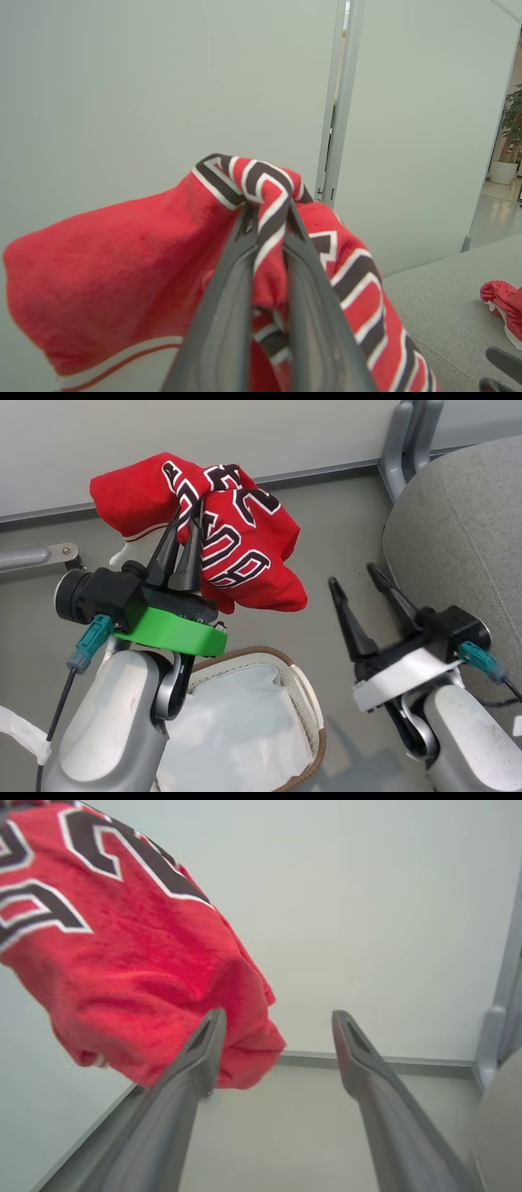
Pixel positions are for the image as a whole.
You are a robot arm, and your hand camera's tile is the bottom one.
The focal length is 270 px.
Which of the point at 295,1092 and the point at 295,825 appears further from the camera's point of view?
the point at 295,1092

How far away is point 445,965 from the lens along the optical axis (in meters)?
0.588

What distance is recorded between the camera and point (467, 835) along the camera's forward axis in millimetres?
483

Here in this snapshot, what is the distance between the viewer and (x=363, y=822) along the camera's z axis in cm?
52.3

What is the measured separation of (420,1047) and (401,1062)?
0.070 meters

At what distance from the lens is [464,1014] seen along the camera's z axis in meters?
0.618

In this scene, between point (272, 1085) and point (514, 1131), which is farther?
point (272, 1085)

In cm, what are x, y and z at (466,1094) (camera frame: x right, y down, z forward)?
(54.5, 25.9, 65.7)

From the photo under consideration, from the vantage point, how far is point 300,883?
612mm

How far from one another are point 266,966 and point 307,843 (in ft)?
0.985

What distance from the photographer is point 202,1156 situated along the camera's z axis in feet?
2.187

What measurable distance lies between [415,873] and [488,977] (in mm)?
285

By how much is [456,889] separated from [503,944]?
0.157 m

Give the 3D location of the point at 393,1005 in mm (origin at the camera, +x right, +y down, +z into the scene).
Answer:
(337, 23, 668)

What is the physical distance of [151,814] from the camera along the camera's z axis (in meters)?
0.633

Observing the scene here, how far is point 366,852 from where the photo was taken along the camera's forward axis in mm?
546

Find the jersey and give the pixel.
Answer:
(128, 963)

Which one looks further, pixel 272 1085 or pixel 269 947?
pixel 272 1085
